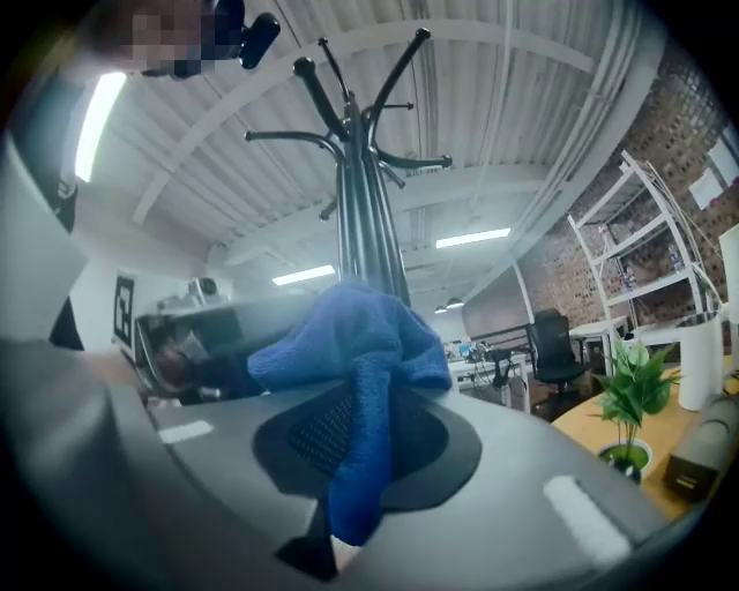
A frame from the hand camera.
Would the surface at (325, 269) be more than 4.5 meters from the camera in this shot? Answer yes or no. no
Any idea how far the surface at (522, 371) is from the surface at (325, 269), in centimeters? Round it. Around 296 centimeters, point to point.
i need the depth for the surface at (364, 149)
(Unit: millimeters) The depth is 184 millimeters.
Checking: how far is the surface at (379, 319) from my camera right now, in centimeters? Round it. It's 11 centimeters away.
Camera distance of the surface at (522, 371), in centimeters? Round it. Close to 135 centimeters.
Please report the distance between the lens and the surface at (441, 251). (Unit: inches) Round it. Looks like 141 inches.
